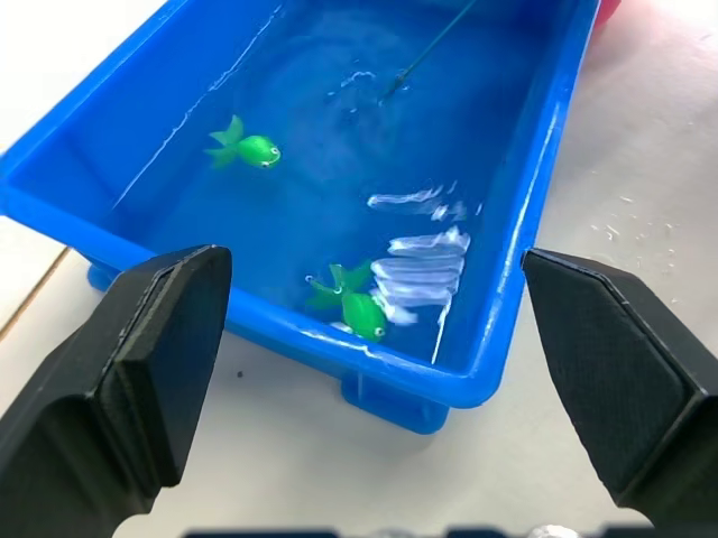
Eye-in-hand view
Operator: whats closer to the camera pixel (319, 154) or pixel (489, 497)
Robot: pixel (489, 497)
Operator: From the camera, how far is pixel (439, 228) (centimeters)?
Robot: 21.5cm
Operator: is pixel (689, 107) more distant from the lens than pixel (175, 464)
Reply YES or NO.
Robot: YES
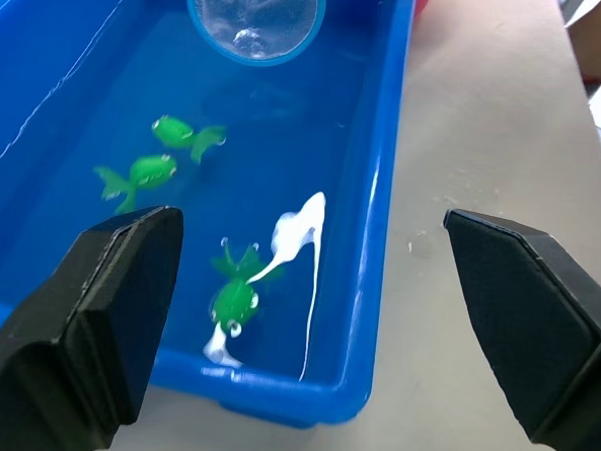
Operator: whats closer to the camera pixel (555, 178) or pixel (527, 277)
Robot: pixel (527, 277)
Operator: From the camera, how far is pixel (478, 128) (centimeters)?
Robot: 28.8cm
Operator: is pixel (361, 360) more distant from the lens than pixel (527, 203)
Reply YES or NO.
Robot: NO
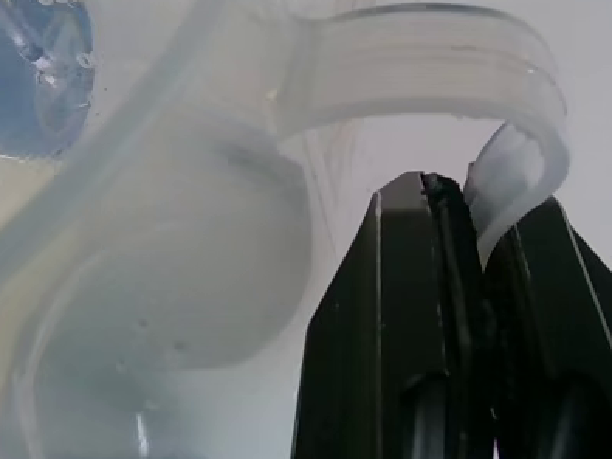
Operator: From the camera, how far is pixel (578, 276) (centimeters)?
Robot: 6.3cm
